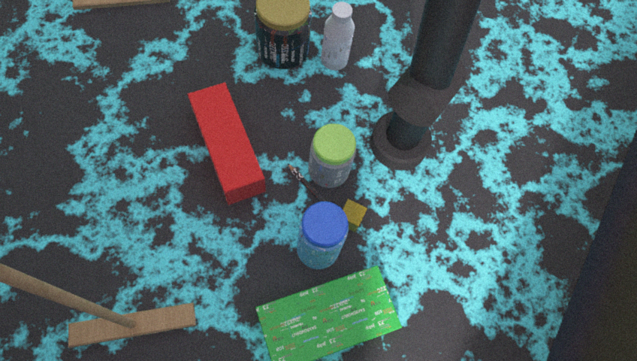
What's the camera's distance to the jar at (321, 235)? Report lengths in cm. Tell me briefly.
That's 58.1 cm.
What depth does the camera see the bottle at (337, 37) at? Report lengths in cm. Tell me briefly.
74.6 cm.
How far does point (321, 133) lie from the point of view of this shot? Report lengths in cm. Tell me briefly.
Roughly 66.6 cm.
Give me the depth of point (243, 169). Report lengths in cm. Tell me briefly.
It's about 68.5 cm away.
